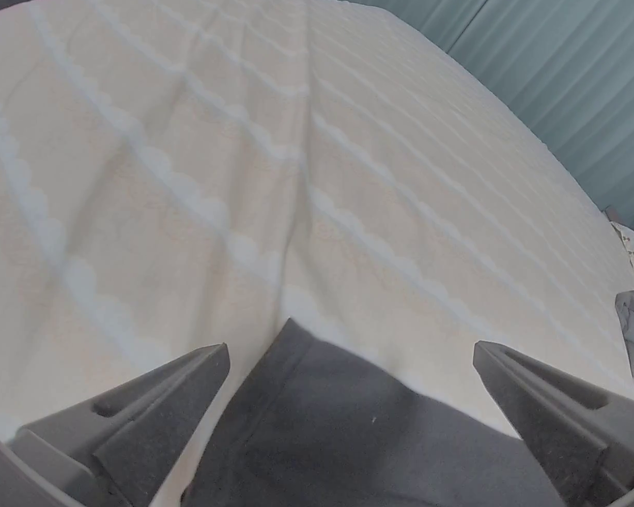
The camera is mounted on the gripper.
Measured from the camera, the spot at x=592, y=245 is 470 mm away.
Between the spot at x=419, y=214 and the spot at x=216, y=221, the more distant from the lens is the spot at x=419, y=214.
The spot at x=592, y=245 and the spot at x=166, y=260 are 845 mm apart.
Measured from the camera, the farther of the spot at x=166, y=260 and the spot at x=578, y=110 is the spot at x=578, y=110.
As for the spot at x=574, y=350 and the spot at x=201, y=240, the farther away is the spot at x=574, y=350.
